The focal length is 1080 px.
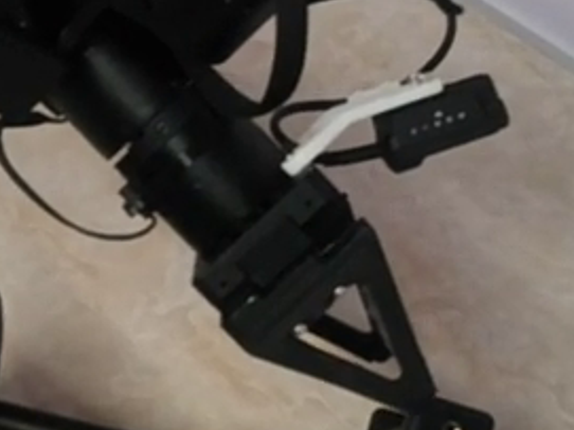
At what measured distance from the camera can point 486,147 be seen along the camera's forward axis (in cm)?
65.2

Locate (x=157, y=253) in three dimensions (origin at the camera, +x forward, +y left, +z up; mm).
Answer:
(581, 70, -21)

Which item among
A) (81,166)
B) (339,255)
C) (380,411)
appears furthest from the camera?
(81,166)

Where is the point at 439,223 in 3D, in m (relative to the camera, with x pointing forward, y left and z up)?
(0.608, -0.086, -0.005)

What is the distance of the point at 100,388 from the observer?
52.1cm

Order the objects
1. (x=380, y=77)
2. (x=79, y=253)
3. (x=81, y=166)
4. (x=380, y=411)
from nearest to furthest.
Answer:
(x=380, y=411)
(x=79, y=253)
(x=81, y=166)
(x=380, y=77)

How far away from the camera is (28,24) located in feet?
1.277

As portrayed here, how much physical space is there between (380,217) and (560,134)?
5.48 inches

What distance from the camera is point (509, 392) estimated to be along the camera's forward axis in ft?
1.752

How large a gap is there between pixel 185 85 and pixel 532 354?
0.242 meters

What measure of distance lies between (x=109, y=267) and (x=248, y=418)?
11.8 cm

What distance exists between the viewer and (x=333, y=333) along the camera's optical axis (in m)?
0.489

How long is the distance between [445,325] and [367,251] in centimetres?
16.3

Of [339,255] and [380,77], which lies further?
[380,77]

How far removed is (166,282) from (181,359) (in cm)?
4.9

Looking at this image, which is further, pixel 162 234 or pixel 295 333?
pixel 162 234

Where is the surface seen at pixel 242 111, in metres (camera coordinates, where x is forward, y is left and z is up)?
(0.438, 0.018, 0.042)

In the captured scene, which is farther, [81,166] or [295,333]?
[81,166]

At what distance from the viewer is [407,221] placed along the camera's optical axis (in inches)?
23.95

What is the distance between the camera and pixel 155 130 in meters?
0.423

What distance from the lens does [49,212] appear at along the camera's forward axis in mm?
589

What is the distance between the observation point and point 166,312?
1.822ft
